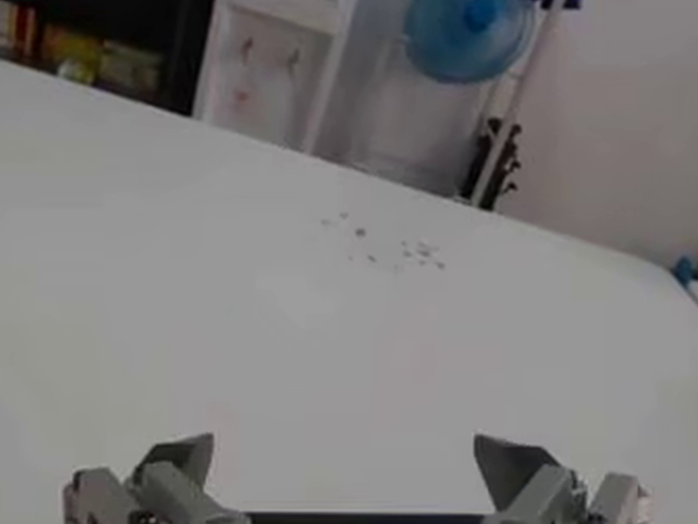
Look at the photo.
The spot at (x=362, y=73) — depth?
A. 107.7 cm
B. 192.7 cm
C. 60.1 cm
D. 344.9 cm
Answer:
B.
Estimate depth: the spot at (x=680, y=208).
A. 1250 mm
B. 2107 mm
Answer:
B.
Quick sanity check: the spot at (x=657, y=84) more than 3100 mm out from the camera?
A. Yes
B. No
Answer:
B.
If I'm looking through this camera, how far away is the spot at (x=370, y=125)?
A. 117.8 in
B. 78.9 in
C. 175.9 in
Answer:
B.
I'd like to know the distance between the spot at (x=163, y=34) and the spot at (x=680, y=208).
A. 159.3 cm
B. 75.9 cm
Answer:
A.
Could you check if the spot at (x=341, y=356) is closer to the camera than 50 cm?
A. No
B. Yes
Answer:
B.
